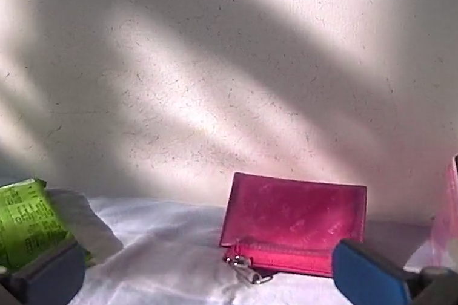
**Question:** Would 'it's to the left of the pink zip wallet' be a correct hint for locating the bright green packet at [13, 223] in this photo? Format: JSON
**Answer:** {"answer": "yes"}

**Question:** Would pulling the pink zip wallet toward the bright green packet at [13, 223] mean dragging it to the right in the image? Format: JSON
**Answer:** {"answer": "no"}

